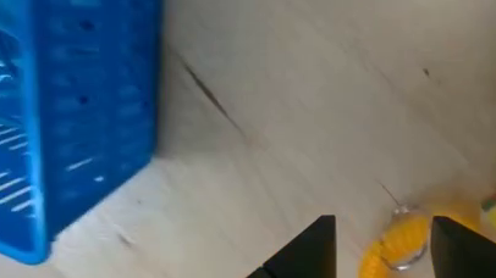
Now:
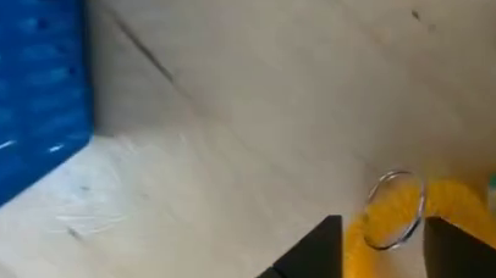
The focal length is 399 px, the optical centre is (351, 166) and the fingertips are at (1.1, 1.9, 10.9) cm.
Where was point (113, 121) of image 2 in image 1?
[171, 146]
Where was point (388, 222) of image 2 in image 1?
[401, 246]
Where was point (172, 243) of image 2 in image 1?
[213, 252]
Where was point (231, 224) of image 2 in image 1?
[266, 238]
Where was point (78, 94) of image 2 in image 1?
[147, 124]
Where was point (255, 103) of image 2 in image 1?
[294, 136]
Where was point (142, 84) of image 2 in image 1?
[200, 116]
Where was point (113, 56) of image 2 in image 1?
[177, 93]
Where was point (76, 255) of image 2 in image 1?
[126, 261]
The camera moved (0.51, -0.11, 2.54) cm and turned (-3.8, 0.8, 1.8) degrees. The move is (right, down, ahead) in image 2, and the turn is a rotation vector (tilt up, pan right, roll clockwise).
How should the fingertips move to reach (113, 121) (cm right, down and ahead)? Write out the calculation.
Match in image 1: (171, 146)
Lens distortion: small
With the camera's turn undone = (171, 146) rotated by (3.8, -0.8, -1.8) degrees = (162, 125)
Shift in x = 162 - 113 = 49 px
Pixels from centre = 162 - 351 = -189 px
Depth = (focal length * move right - pixels from centre * move ahead) / shift = (399 * 0.51 - (-189) * 2.54) / 49 = (203.49 - (-480.06)) / 49 = 683.55 / 49 = 13.9 cm
Right of the camera = (x - centre x) * depth / focal length = (113 - 351) * 13.9 / 399 = -8.3 cm
Down from the camera = (y - centre y) * depth / focal length = (121 - 166) * 13.9 / 399 = -1.6 cm
Offset = (right, down, depth) - fingertips = (-8.3, -1.6, 13.9) - (1.1, 1.9, 10.9) = (-9.4, -3.5, 3.0) cm
Would the fingertips close on that exact spot? no
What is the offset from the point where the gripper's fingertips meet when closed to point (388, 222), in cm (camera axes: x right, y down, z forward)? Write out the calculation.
Match in image 1: (401, 246)
Lens distortion: small
With the camera's turn undone = (401, 246) rotated by (3.8, -0.8, -1.8) degrees = (397, 217)
Shift in x = 397 - 388 = 9 px, too small to triangulate
Estimated depth ≈ 11.6 cm
Right of the camera = (x - centre x) * depth / focal length = (388 - 351) * 11.6 / 399 = 1.1 cm
Down from the camera = (y - centre y) * depth / focal length = (222 - 166) * 11.6 / 399 = 1.6 cm
Offset = (right, down, depth) - fingertips = (1.1, 1.6, 11.6) - (1.1, 1.9, 10.9) = (0.0, -0.3, 0.7) cm
Would the fingertips close on that exact spot? maybe
